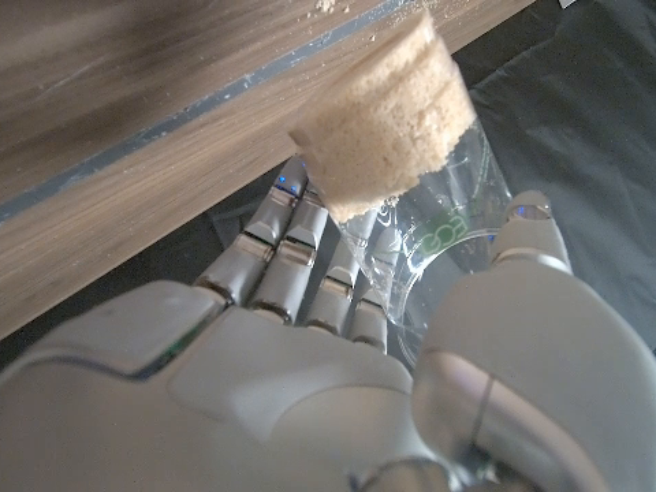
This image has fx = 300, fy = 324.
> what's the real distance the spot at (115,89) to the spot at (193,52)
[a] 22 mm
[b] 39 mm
[b]
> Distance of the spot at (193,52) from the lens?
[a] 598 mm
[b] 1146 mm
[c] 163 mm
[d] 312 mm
[c]
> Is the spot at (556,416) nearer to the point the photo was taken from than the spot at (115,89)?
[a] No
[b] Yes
[b]
